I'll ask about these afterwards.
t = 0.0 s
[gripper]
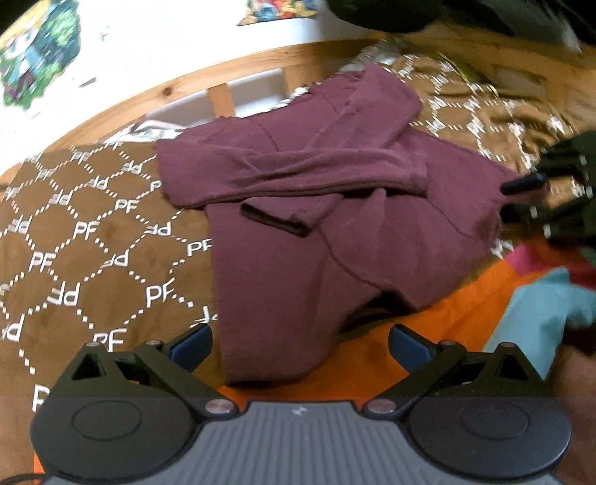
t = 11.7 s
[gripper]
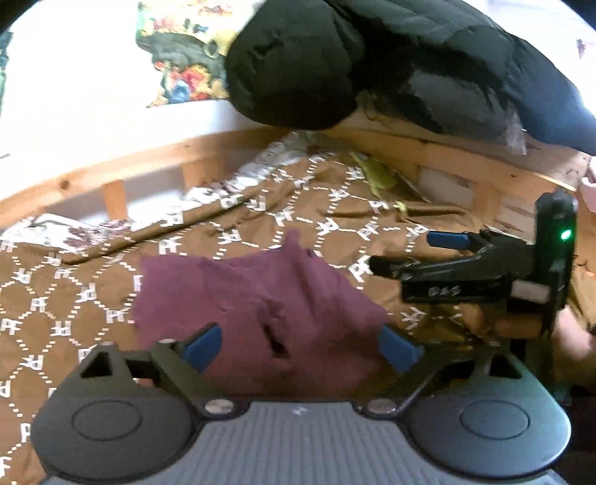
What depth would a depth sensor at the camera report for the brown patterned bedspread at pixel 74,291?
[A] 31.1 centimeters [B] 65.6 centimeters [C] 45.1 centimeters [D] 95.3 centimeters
A
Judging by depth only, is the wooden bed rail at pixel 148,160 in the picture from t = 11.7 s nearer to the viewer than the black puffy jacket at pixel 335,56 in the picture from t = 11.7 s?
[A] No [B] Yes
A
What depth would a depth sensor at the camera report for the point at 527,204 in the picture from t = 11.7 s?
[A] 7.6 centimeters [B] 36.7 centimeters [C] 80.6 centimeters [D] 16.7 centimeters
B
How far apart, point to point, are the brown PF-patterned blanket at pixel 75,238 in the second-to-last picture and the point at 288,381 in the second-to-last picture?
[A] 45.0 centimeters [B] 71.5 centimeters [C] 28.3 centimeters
C
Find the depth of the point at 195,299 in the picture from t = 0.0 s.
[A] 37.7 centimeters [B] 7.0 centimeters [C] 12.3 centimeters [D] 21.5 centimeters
D
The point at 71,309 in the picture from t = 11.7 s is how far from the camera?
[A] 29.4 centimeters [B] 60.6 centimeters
A
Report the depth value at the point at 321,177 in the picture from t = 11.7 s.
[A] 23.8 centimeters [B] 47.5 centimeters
B
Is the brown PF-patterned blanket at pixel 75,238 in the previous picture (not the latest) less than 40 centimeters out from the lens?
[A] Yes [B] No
A
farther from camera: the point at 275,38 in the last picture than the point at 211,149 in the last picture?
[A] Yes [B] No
B
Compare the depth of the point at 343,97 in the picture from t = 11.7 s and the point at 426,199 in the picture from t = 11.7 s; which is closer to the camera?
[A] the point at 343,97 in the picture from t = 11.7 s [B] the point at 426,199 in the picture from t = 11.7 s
A
